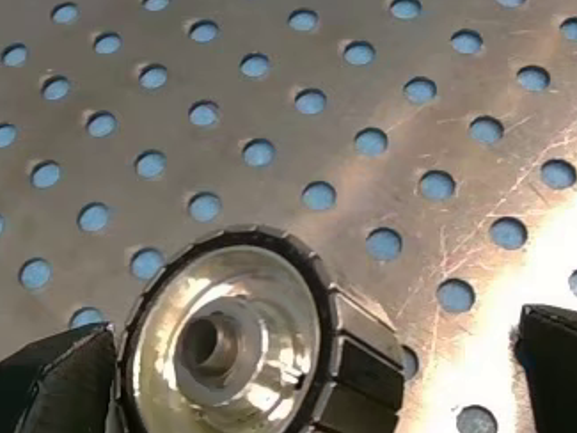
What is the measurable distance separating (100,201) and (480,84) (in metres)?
0.08

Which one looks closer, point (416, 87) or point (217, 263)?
point (217, 263)

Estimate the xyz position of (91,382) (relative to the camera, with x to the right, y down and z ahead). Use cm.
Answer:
(-2.8, 2.4, 9.7)

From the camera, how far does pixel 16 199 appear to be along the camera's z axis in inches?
5.40

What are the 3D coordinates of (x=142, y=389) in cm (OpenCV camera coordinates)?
(-2.1, 2.5, 9.9)

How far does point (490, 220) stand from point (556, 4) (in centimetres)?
5.3

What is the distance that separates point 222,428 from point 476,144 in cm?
7.2

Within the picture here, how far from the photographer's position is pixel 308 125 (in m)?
0.14

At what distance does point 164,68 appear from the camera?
150mm

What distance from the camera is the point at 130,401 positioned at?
0.326ft

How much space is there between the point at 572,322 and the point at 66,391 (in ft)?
0.23

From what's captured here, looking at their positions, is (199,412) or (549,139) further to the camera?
(549,139)

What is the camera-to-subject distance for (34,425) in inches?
2.85

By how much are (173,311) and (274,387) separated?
0.072ft

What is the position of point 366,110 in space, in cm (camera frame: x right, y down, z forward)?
(1.5, -2.0, 13.8)

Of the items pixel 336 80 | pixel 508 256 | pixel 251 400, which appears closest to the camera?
pixel 251 400

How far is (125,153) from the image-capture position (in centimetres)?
14.0

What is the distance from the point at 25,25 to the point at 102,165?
0.155 feet

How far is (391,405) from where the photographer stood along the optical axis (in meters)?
0.10

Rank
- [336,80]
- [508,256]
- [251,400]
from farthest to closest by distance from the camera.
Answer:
[336,80] → [508,256] → [251,400]

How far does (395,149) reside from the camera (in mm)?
133

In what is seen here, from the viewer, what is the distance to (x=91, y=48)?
155mm

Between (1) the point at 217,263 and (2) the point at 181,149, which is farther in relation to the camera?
(2) the point at 181,149
